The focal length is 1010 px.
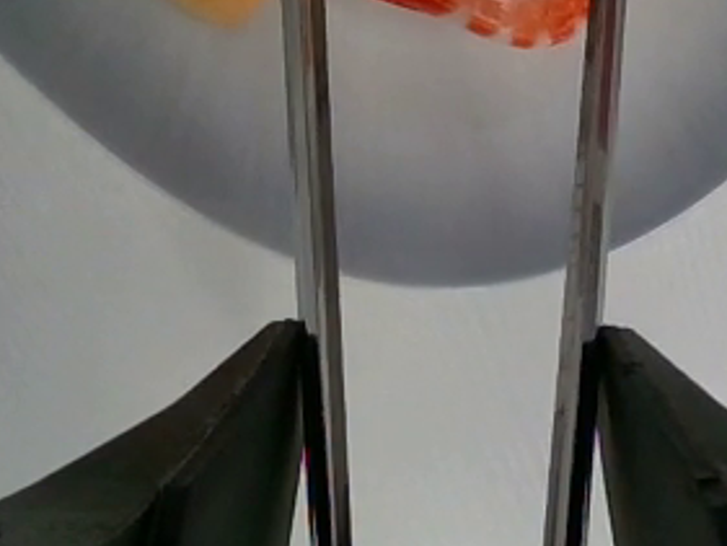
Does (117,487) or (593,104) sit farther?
(593,104)

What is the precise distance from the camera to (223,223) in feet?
0.72

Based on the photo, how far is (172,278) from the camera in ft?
0.87

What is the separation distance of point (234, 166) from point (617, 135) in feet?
0.28

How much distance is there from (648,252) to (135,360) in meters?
0.14

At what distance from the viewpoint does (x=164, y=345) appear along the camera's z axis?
10.76 inches

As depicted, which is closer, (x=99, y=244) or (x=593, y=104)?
(x=593, y=104)

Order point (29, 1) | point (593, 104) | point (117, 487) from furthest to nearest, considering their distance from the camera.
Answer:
point (593, 104)
point (29, 1)
point (117, 487)

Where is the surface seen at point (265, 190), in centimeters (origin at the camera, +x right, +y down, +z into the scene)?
(-2.1, -1.8, 22.4)

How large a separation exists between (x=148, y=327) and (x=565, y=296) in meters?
0.11

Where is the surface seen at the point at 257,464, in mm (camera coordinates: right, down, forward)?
(-11, 21, 114)

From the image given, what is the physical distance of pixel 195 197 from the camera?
0.22m

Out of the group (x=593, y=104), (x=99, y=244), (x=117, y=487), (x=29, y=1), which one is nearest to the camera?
(x=117, y=487)

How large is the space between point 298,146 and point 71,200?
0.196 ft

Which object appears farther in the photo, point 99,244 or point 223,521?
point 99,244

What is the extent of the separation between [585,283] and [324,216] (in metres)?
0.07

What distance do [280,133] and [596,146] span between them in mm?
73

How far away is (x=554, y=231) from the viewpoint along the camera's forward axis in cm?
22.3

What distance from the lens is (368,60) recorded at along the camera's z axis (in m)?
0.23

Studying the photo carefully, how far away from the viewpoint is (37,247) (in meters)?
0.26

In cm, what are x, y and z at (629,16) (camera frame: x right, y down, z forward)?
(6.0, -5.8, 21.9)

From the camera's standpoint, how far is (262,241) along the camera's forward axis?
22.1 cm

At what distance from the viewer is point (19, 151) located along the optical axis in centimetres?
24.8
